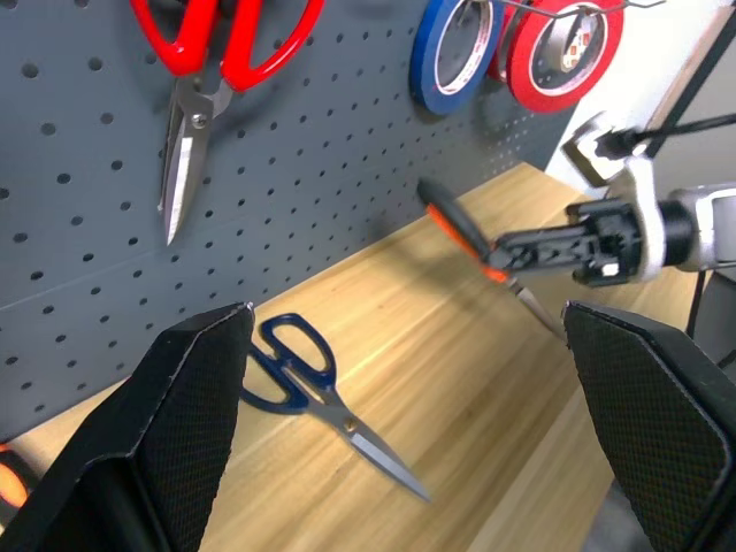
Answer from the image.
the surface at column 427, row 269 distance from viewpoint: 451 mm
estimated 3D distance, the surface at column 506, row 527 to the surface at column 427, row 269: 238 mm
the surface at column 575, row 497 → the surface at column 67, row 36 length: 380 mm
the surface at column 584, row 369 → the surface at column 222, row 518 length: 242 mm
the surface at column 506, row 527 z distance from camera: 282 mm
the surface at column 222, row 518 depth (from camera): 260 mm
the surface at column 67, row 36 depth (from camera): 175 mm
